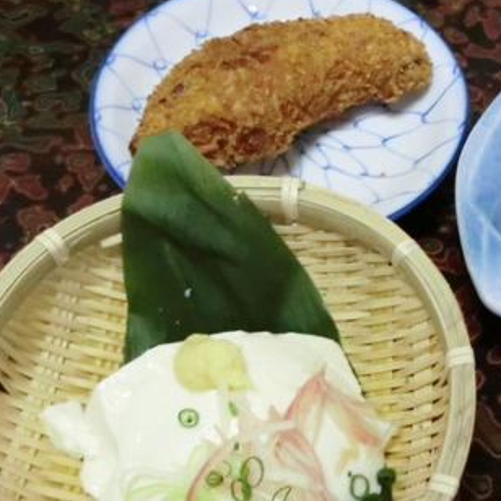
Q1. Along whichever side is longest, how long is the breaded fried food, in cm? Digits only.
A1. 12.0

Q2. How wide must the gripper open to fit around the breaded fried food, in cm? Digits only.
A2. 5.1

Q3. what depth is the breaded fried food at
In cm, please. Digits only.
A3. 41.4

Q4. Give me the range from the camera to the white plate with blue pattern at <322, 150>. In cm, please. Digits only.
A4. 44.3

